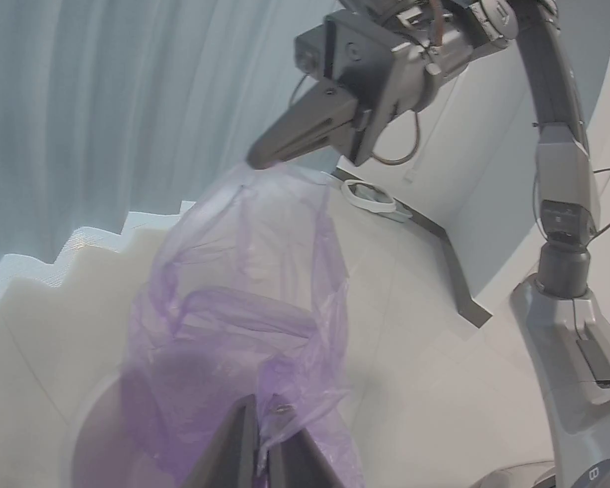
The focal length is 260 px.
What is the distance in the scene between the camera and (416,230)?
1.879 meters

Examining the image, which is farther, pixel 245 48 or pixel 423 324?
pixel 423 324

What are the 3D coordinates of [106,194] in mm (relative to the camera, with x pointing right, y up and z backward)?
(-507, 141, -541)

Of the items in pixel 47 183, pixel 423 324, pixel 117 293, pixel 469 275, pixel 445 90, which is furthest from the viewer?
pixel 445 90

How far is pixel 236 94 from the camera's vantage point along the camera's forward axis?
0.755 m

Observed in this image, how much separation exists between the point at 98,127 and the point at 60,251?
32.2cm

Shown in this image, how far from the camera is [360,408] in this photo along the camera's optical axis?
0.520 metres

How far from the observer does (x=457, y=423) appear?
1.880 ft

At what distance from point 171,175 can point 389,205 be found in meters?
1.435

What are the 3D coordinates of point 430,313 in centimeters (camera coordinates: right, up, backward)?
(51.3, -26.7, -98.6)

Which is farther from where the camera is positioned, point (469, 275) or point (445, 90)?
point (445, 90)

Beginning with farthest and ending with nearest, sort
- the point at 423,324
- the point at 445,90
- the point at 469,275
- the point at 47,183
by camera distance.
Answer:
1. the point at 445,90
2. the point at 469,275
3. the point at 423,324
4. the point at 47,183

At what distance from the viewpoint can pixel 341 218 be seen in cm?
144.9

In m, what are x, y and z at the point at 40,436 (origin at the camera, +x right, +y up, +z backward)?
(-0.401, -0.301, -0.200)

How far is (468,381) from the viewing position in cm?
73.5

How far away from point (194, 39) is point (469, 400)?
1.267 meters

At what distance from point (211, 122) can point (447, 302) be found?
1.217m

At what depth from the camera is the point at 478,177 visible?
1765 mm

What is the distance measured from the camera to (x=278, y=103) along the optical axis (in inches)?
39.28

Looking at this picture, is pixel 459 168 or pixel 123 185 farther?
pixel 459 168

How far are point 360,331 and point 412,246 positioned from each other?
968 millimetres

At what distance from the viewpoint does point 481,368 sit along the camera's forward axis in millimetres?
815

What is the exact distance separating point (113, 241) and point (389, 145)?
6.319ft
